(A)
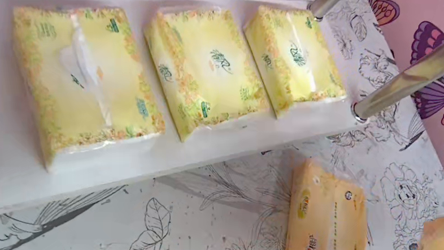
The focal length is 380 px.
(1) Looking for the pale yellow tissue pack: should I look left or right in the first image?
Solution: left
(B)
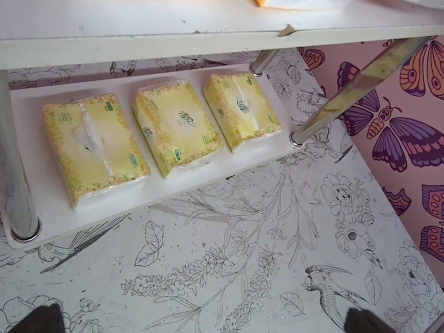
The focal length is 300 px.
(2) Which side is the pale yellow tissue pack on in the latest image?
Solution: left
